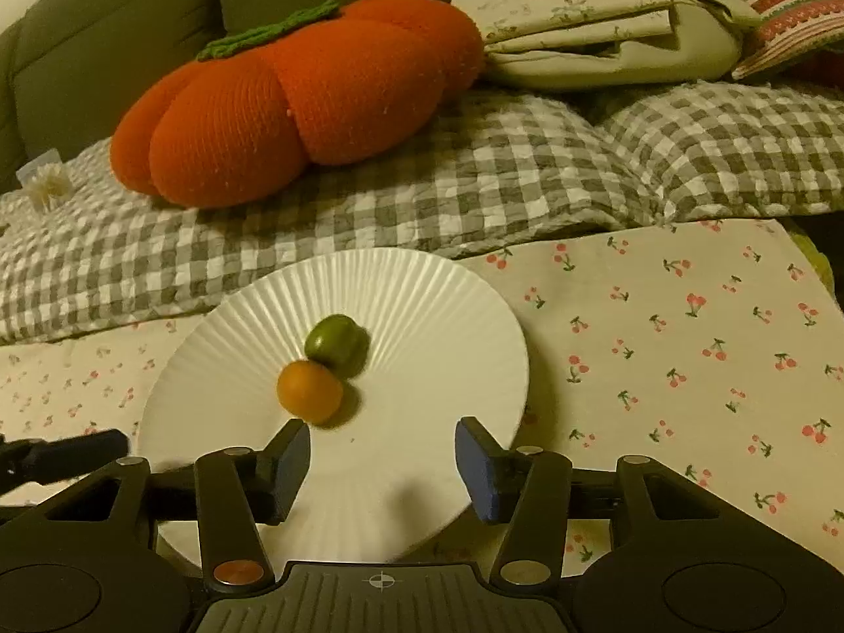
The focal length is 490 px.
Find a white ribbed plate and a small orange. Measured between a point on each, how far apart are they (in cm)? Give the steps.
White ribbed plate: pixel (446, 357), depth ~ 25.7 cm
Small orange: pixel (308, 390), depth ~ 25.5 cm
Difference in the image plane ~ 7.5 cm
Depth difference = 25.7 - 25.5 = 0.2 cm
Straight-line distance = sqrt(difference in the image plane**2 + depth difference**2) = sqrt(7.5**2 + 0.2**2) = 7.5 cm
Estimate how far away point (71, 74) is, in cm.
78.0
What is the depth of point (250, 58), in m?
0.344
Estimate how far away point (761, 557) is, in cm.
4.9
